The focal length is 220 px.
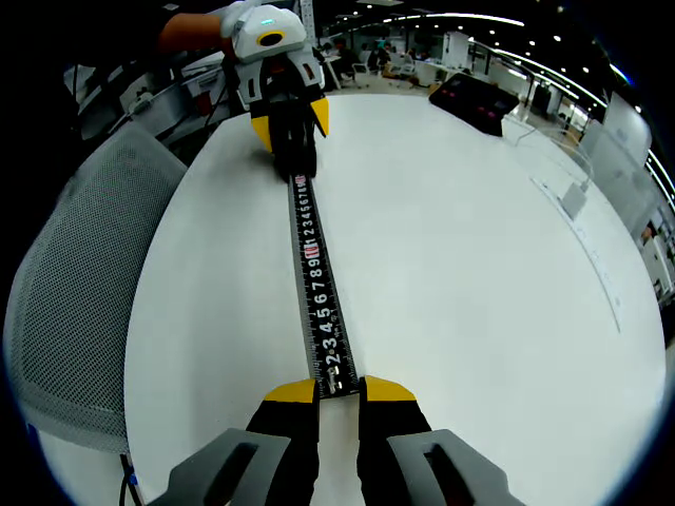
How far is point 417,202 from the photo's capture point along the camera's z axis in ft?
0.653

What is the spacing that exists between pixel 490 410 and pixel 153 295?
293mm

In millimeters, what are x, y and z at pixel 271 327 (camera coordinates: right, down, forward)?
(-47, 40, 143)

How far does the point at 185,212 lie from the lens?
0.224 metres

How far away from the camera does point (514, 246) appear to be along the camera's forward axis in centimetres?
16.7

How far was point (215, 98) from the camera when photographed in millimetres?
818

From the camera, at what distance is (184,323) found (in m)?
0.145

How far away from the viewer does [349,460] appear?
94 millimetres

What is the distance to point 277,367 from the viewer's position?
0.421ft

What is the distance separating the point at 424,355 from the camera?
5.02 inches

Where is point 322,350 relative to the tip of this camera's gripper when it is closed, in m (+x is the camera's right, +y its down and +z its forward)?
(-0.015, -0.013, 0.001)

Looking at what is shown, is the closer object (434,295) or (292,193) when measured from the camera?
(434,295)

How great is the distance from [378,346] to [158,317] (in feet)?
0.606

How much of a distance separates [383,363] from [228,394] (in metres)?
0.104

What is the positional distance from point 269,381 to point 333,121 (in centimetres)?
40.7

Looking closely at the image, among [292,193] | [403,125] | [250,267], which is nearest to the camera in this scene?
[250,267]

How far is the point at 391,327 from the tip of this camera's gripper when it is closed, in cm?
4.0

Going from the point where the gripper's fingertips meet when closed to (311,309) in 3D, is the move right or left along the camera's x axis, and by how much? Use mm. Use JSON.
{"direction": "left", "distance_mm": 23}

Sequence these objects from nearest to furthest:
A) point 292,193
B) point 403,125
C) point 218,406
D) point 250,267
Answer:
point 218,406 < point 250,267 < point 292,193 < point 403,125

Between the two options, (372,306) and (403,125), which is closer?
(372,306)

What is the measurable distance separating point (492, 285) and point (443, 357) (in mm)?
75

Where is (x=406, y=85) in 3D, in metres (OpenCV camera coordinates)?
(1.192, -3.303, 2.898)

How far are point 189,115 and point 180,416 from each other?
1597 millimetres

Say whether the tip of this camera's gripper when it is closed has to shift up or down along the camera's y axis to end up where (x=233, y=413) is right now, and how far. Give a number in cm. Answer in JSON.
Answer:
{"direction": "down", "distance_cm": 3.2}

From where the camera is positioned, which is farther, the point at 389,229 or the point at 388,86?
the point at 388,86

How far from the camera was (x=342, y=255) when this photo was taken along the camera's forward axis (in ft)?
0.563

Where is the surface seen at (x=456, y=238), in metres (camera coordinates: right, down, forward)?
(0.100, -0.026, 0.174)
